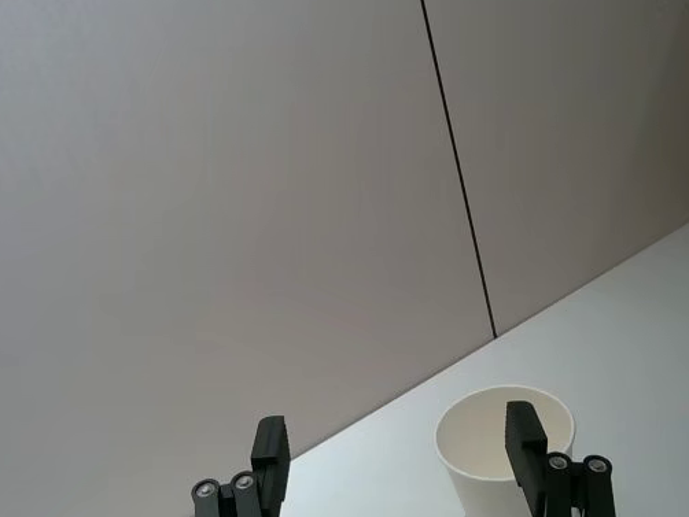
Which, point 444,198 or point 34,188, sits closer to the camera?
point 34,188

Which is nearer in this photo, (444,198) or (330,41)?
(330,41)

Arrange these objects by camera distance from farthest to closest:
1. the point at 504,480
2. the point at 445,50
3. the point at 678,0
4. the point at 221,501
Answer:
the point at 678,0 → the point at 445,50 → the point at 504,480 → the point at 221,501

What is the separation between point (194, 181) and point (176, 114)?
0.055 meters

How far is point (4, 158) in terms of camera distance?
1.276ft

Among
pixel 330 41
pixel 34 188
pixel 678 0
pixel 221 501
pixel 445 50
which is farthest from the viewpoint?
pixel 678 0

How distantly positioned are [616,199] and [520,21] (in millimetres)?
276

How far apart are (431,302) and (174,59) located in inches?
13.57

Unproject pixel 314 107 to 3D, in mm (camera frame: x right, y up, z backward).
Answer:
(-26, 135, -484)

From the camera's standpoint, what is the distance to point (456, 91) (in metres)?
0.546

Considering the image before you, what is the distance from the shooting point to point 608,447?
1.466 ft

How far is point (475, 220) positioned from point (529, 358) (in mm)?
164

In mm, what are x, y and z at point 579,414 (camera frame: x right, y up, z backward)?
(218, -145, -491)

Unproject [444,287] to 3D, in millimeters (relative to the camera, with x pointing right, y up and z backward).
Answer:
(110, -32, -590)

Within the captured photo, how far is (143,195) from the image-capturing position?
1.430 ft

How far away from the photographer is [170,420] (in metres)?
0.483

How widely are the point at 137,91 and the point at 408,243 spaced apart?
0.941ft

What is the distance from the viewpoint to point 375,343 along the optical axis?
564 mm

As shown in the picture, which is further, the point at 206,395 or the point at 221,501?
the point at 206,395

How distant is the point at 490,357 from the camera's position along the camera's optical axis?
60.9cm

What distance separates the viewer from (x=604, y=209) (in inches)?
26.86

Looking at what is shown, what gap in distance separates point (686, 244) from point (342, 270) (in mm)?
510

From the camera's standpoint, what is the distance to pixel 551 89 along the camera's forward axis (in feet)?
1.969
